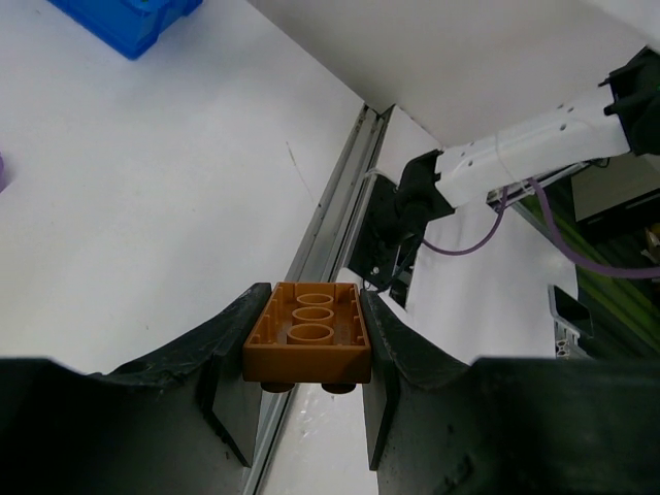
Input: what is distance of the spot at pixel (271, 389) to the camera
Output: 106 mm
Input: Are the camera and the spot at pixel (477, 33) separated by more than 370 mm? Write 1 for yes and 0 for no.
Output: 1
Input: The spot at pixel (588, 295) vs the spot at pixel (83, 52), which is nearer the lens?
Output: the spot at pixel (83, 52)
